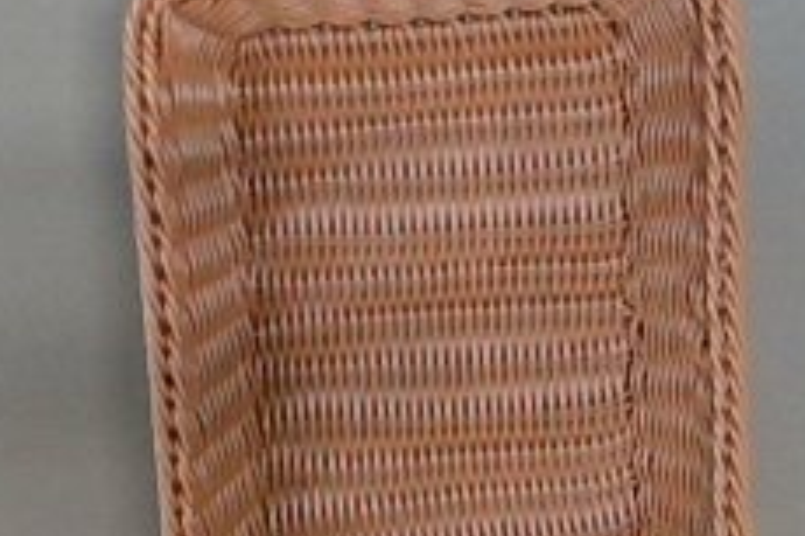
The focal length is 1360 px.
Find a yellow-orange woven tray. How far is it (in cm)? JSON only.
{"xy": [435, 166], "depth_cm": 59.9}
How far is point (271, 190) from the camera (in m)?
0.602
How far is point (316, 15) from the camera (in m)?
0.577
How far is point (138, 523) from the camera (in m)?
0.624
